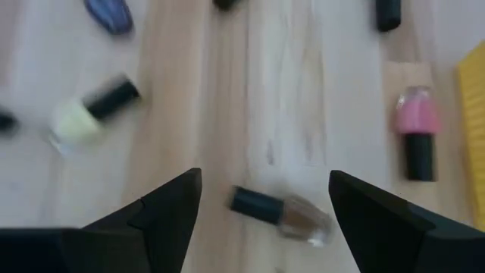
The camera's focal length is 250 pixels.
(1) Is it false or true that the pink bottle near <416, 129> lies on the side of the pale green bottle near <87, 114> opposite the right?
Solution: False.
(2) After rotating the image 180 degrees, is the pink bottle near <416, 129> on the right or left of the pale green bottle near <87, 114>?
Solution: Left.
